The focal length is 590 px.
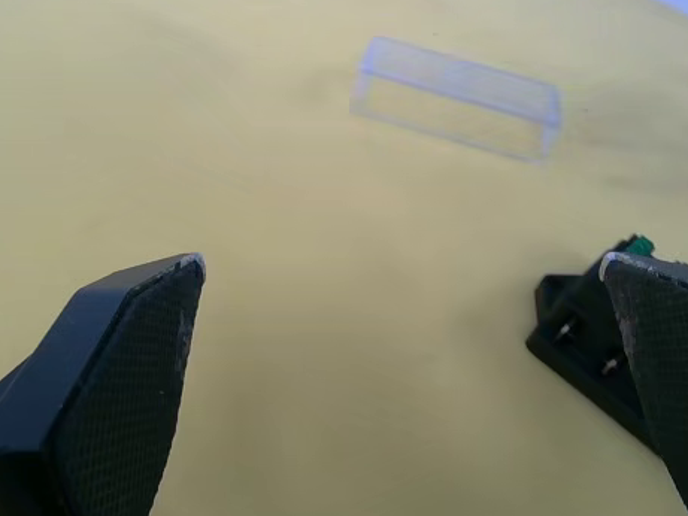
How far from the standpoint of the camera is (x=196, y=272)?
0.100 meters

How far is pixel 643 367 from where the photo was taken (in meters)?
0.090

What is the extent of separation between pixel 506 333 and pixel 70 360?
0.153 m

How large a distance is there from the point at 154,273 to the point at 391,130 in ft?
0.621

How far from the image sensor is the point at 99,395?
64 millimetres

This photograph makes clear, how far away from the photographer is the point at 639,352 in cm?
9.2

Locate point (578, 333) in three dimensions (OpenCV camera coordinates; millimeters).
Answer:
(71, 23, 179)

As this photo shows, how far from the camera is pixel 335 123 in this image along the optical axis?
25.3 centimetres

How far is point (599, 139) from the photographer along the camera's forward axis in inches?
11.27

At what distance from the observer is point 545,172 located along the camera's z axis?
258mm

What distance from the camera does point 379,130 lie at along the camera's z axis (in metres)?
0.256

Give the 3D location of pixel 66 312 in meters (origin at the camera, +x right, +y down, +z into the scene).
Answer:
(-0.034, 0.007, 0.072)

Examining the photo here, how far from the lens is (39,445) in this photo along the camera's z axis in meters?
0.056

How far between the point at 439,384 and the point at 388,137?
0.395 ft

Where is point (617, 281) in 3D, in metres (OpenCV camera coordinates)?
(0.047, 0.004, 0.100)
